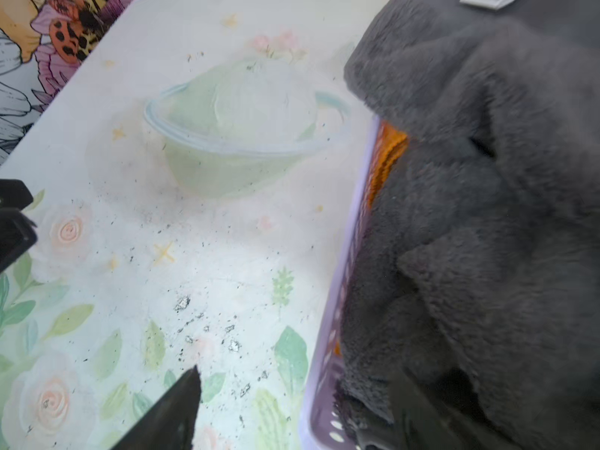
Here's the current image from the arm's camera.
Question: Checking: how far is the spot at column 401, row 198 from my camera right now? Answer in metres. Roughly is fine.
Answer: 0.17 metres

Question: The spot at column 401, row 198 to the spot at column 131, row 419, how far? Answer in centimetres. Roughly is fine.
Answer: 30 centimetres

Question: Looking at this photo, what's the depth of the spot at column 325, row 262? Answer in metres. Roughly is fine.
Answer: 0.24 metres

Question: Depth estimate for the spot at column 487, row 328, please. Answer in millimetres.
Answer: 112 millimetres

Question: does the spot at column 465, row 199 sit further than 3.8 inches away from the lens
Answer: Yep

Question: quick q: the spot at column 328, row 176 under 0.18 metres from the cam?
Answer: Nope

